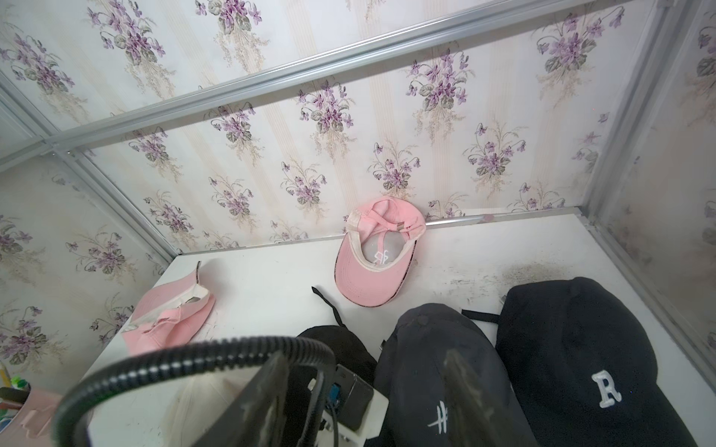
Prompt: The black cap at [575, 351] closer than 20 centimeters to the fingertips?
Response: No

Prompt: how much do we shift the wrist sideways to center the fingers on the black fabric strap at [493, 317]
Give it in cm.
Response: Right by 23.1 centimeters

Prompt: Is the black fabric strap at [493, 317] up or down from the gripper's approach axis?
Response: Down

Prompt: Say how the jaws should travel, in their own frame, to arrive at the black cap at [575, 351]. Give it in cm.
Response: Right by 26.0 centimeters, then down by 18.0 centimeters, then forward by 14.7 centimeters

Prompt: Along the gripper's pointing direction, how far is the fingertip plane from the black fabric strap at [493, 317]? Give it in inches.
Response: ~10.4 inches

